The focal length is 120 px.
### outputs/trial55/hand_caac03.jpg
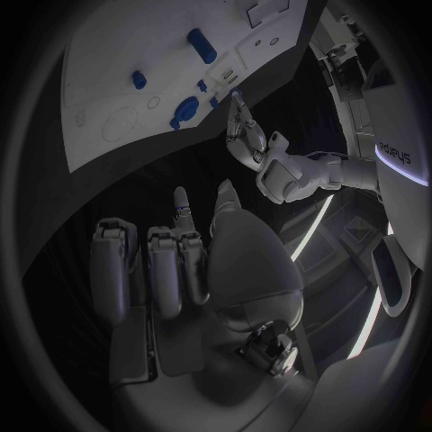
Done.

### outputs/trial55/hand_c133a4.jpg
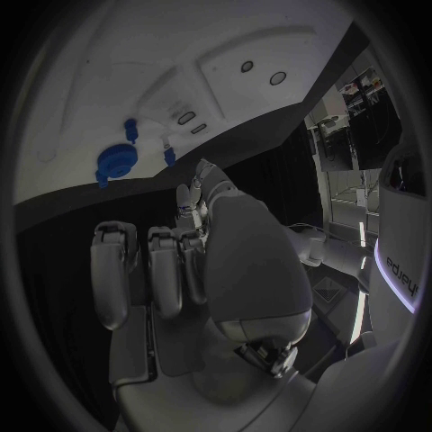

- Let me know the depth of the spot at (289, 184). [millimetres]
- Close to 1125 mm.
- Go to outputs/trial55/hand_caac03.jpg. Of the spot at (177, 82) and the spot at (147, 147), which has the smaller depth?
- Looks like the spot at (177, 82).
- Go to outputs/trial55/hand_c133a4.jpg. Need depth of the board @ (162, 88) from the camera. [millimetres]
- It's about 77 mm away.
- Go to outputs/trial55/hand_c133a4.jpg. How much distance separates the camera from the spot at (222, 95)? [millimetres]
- Roughly 112 mm.
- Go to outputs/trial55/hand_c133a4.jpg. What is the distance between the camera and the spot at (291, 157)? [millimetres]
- Roughly 1086 mm.
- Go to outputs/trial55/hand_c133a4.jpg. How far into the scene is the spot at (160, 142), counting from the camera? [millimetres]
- Maybe 168 mm.
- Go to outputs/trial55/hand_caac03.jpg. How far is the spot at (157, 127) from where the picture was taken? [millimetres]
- About 231 mm from the camera.
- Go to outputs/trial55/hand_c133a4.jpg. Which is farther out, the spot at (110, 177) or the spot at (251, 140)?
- The spot at (251, 140) is the farther one.
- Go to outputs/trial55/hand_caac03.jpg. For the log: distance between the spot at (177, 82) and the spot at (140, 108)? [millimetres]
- My estimate is 69 mm.
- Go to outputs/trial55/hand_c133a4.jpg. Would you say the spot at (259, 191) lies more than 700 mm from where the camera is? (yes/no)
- yes
